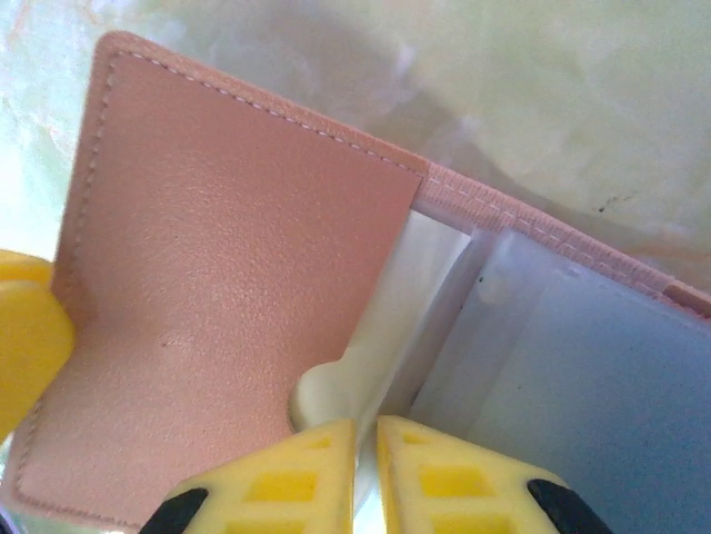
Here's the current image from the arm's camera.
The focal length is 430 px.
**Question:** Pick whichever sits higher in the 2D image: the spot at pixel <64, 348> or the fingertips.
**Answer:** In the 2D image, the spot at pixel <64, 348> appears higher than the fingertips.

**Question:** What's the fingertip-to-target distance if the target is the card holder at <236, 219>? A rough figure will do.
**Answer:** About 0.05m straight-line.

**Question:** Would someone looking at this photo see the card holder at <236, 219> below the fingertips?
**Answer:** No.

